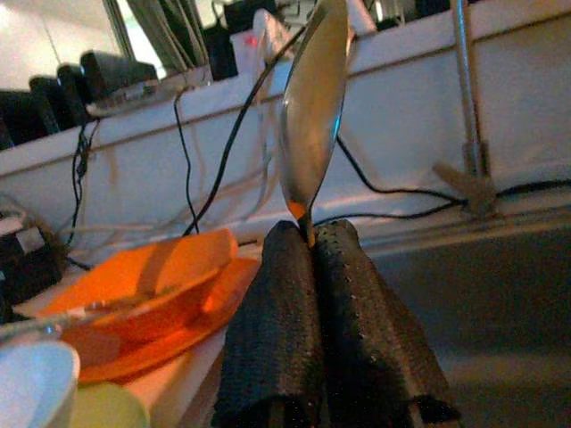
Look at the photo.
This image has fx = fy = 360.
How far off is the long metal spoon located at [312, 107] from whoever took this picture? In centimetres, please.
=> The camera is 10.3 centimetres from the long metal spoon located at [312, 107].
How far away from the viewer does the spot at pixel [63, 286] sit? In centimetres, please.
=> Roughly 57.4 centimetres.
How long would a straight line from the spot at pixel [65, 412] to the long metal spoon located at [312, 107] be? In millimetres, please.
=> Just about 191 millimetres.
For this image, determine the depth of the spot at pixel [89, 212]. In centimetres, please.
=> Roughly 59.8 centimetres.
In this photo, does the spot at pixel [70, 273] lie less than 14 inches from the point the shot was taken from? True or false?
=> False
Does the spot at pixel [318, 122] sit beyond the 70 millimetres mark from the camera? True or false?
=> True
